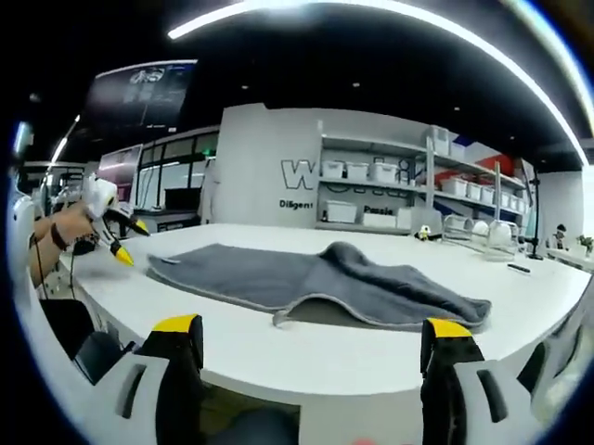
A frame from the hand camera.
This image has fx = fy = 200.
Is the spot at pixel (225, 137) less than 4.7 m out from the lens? Yes.
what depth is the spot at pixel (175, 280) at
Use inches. 11.7 in or so.
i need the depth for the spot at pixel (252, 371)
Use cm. I'd estimate 14.5 cm.
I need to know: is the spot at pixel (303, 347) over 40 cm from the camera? No.
